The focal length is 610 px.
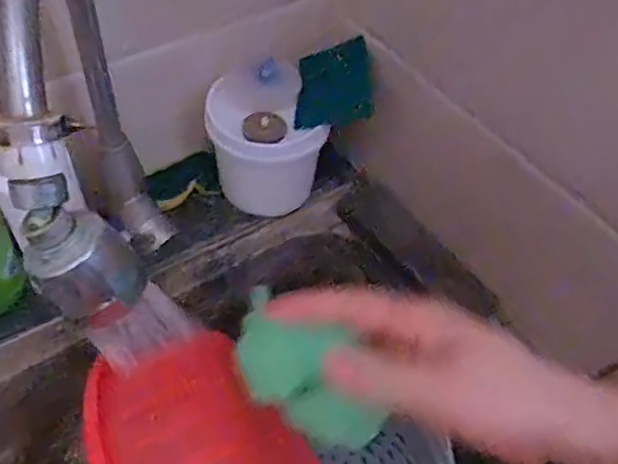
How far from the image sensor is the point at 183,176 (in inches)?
27.79

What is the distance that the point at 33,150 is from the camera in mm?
278

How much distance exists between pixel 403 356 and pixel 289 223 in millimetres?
484

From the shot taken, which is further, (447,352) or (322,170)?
(322,170)

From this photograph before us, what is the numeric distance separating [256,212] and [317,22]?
22.8 centimetres

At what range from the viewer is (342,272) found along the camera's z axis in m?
0.744

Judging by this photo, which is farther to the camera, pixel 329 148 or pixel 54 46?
pixel 329 148

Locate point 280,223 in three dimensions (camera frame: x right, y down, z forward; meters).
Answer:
(-0.035, -0.010, 0.739)

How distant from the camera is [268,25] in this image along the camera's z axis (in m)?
0.662

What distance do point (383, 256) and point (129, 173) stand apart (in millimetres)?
306

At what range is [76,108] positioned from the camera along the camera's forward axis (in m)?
0.560

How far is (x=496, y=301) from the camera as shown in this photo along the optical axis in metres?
0.649

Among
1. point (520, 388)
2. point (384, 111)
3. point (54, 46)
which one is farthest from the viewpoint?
point (384, 111)

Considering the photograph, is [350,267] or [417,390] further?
[350,267]

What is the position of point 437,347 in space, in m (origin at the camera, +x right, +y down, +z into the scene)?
(0.056, 0.050, 0.265)

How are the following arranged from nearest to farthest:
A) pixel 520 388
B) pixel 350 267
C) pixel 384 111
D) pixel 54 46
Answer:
pixel 520 388 → pixel 54 46 → pixel 384 111 → pixel 350 267

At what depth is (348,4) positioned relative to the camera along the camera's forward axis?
632 millimetres

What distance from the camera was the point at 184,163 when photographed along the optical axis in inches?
27.72

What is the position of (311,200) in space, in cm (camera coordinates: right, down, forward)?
(0.3, -3.8, 72.9)

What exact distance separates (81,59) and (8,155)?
316mm

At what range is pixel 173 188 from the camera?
2.304 ft

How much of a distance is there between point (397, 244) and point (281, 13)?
289 millimetres

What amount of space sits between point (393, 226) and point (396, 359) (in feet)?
1.475
